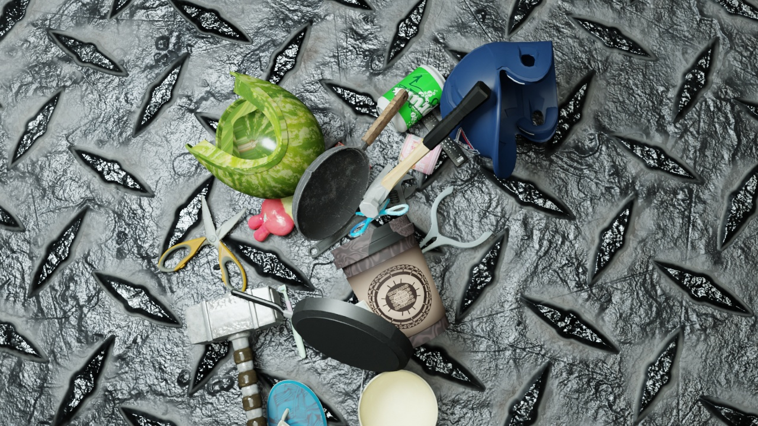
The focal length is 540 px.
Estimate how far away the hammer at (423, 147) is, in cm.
101.6
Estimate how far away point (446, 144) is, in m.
1.161
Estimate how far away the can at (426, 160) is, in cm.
113.1
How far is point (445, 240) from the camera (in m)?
1.114
